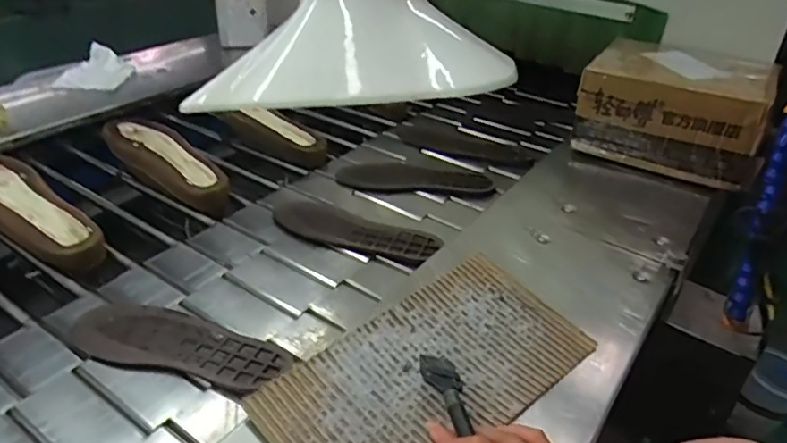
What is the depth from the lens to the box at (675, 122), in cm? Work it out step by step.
Edges: (577, 91), (766, 129)
True size parallel to the image plane ~ 30.4 cm
Size in the image = sqrt((766 - 577)**2 + (129 - 91)**2) = 193 px
Focal length ~ 580 px
Depth = focal length * true size / size in the image = 580 * 30.4 / 193 = 91.4 cm
